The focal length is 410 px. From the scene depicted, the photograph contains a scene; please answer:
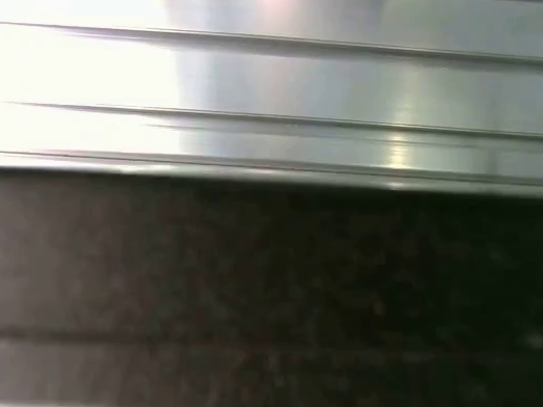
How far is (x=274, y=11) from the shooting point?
209 mm

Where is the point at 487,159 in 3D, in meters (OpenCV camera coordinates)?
(0.112, -0.023, 0.217)

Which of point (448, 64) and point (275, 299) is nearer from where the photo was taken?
point (275, 299)

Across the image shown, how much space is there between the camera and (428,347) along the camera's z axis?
0.17 m

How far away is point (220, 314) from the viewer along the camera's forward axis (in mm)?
164

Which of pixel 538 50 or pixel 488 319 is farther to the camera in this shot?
pixel 538 50

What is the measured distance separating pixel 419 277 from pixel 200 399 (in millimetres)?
103

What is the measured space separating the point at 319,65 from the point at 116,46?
104mm

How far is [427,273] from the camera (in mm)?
174

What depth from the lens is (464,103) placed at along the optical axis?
21.6 cm

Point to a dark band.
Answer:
(254, 293)

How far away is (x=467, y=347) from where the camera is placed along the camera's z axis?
17.6cm

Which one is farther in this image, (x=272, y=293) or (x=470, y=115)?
(x=470, y=115)

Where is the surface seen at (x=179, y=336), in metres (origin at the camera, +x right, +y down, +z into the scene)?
(-0.037, 0.053, 0.162)

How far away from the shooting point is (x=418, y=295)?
0.570 feet

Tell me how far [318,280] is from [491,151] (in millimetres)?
122

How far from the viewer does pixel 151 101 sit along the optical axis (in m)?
0.21

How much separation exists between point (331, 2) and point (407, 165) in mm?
93
